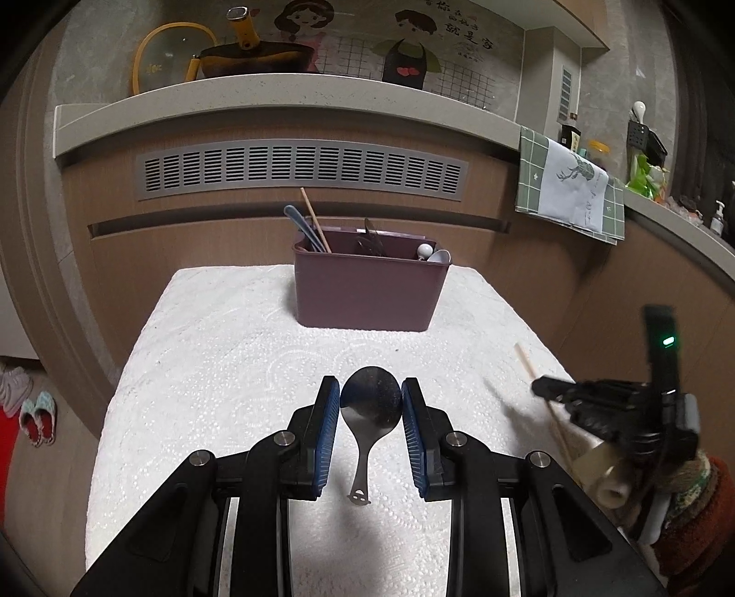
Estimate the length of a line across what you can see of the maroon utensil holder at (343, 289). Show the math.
True size ≈ 17.9 cm
Opposite edges: (295, 276), (443, 282)
Size in the image = √((443 - 295)² + (282 - 276)²) = 148 px
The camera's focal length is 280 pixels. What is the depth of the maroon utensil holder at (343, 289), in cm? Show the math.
Depth = focal length · true size / size in the image = 280 · 17.9 / 148 = 33.9 cm
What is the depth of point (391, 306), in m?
0.352
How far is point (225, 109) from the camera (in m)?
0.296
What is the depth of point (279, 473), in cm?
6.2
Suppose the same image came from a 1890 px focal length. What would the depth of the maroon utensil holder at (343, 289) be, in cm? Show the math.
Depth = focal length · true size / size in the image = 1890 · 17.9 / 148 = 228.6 cm
